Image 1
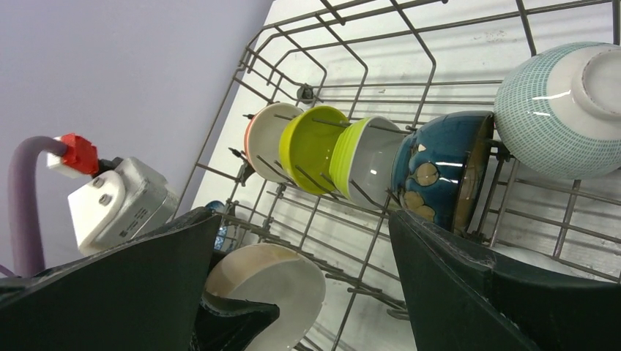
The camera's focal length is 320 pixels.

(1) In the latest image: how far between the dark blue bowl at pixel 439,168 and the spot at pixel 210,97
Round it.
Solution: 70 cm
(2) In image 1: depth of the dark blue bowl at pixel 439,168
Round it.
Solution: 25 cm
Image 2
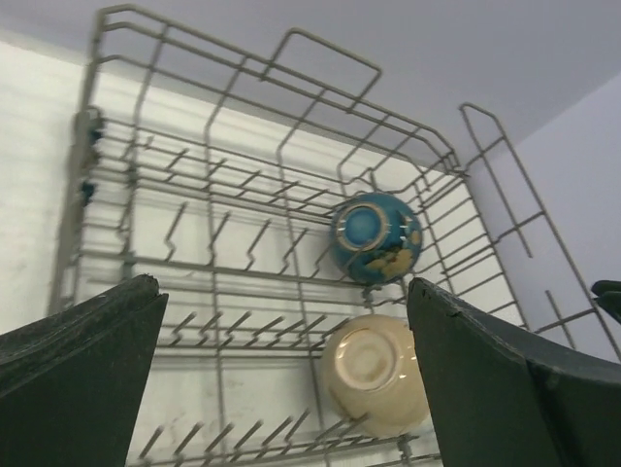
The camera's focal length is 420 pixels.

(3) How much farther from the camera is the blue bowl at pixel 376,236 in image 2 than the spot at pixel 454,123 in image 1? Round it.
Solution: 22 cm
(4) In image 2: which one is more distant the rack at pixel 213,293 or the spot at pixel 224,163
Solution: the spot at pixel 224,163
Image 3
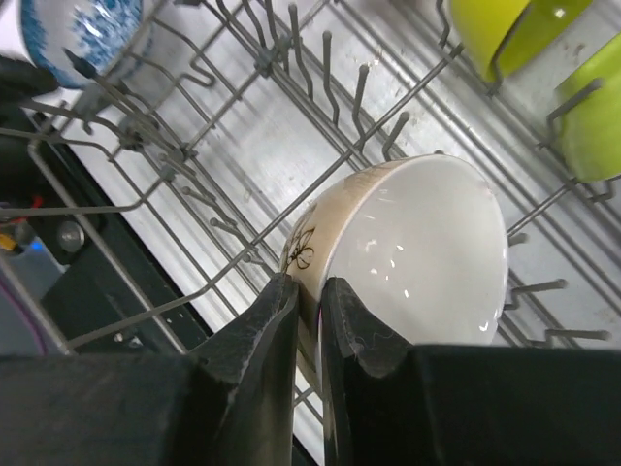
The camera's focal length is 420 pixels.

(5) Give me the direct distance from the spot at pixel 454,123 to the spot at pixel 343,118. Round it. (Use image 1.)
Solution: 18 cm
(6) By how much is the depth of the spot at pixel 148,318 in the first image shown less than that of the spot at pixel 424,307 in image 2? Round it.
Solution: 4 cm
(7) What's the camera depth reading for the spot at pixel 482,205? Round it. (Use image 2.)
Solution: 96 cm
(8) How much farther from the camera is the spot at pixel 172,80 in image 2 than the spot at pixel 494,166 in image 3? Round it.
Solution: 28 cm
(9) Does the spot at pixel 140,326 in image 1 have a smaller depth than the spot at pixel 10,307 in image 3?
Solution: yes
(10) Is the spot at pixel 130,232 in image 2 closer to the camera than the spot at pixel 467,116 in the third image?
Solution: no
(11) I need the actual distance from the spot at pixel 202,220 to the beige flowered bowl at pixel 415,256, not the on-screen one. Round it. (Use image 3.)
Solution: 22 cm
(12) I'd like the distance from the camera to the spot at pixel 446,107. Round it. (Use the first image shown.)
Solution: 41 cm
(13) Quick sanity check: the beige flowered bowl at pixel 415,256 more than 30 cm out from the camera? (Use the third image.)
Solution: no
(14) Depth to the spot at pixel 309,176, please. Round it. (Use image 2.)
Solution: 66 cm
